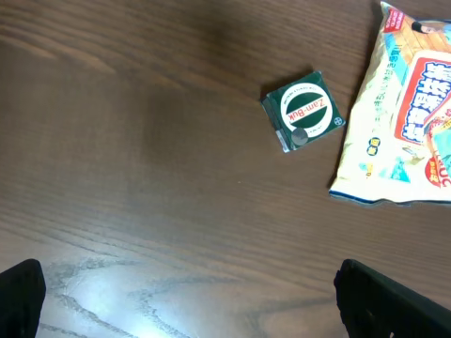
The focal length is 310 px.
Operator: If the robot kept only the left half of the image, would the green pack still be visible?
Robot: No.
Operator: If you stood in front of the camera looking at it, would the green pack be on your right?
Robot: No.
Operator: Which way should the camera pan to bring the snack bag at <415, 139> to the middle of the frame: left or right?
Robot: Right.
